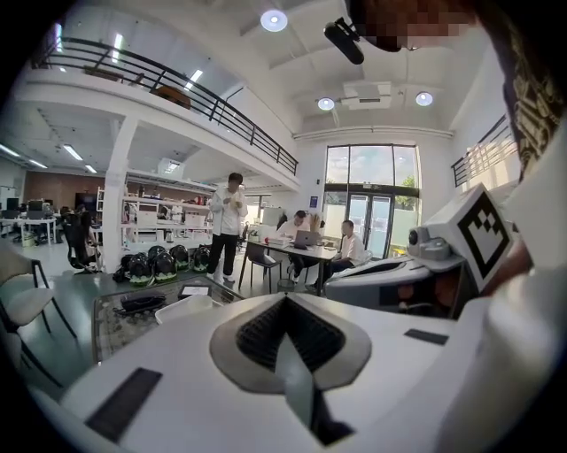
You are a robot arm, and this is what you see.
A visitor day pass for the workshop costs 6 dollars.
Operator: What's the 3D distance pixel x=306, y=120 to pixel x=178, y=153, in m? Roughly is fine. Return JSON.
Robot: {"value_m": 5.0}
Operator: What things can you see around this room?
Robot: I can see people, chairs, a table with a laptop, dark bags on the floor, shelves, a balcony railing, tall windows and a white panel with a black-and-white marker.
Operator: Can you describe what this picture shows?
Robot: It shows a bright, high-ceilinged workspace with an upper balcony, where a few people stand or sit around a table, seen past white equipment in the foreground.
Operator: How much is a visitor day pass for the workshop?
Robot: 6 dollars
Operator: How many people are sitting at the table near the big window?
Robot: Two people are sitting at the table.
